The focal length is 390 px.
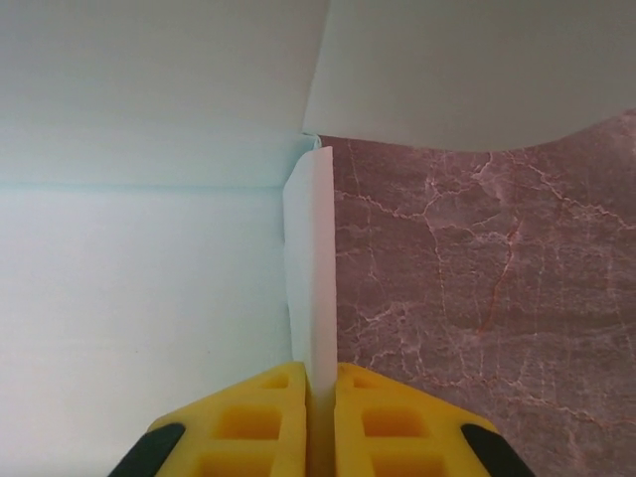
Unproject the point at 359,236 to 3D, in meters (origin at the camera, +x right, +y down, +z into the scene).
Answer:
(0.012, 0.000, 0.126)

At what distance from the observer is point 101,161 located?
9.7cm

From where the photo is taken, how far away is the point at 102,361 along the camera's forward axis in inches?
4.31

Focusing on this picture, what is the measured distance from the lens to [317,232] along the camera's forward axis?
3.28 inches

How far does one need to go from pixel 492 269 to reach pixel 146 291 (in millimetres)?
110

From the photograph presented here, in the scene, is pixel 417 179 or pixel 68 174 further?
pixel 417 179

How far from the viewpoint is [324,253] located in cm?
8.3

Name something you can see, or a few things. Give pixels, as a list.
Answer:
- box (310, 269)

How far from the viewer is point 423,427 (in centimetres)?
6.7

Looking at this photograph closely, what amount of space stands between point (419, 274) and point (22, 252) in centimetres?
12.0

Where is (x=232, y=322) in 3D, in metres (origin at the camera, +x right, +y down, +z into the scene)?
(-0.027, 0.026, 0.115)

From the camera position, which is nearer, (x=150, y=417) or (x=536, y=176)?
(x=150, y=417)

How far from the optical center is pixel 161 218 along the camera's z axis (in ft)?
0.375

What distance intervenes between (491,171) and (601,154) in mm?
45

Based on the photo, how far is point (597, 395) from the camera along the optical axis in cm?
13.1

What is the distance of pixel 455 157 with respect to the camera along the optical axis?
0.437 feet

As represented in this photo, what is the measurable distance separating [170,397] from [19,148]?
75mm

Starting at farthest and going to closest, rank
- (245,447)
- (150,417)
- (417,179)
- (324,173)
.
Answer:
(417,179)
(150,417)
(324,173)
(245,447)
